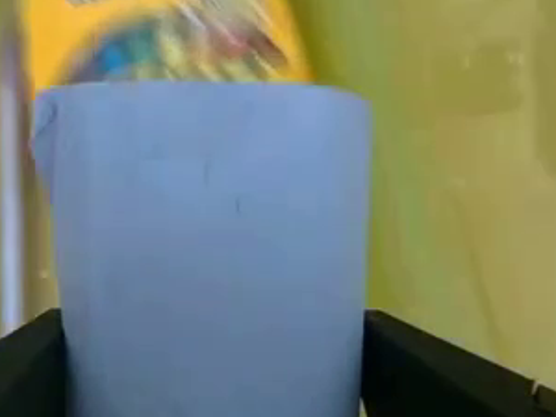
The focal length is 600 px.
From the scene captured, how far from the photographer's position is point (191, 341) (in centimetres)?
7.8

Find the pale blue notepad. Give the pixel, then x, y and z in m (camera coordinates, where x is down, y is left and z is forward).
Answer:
(206, 264), at (0.007, 0.009, 0.078)

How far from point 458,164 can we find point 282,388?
0.121 meters

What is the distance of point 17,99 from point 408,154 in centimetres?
11.8

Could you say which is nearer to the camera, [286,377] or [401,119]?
[286,377]

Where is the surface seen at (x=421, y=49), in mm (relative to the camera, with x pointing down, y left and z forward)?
(-47, -42, 192)

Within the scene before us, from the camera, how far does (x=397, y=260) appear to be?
180 millimetres

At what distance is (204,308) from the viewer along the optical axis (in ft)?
0.257

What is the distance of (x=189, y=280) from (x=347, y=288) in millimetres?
25

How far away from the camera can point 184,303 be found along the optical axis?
7.8cm

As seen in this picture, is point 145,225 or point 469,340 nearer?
point 145,225

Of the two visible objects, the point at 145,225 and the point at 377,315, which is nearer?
the point at 145,225

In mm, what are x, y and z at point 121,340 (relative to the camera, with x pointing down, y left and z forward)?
(18, 21, 79)

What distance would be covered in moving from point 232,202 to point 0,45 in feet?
0.451

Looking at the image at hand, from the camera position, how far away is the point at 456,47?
0.194 m

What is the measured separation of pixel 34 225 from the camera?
6.61 inches

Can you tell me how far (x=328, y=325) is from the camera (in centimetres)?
8.8

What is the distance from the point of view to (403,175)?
0.604ft
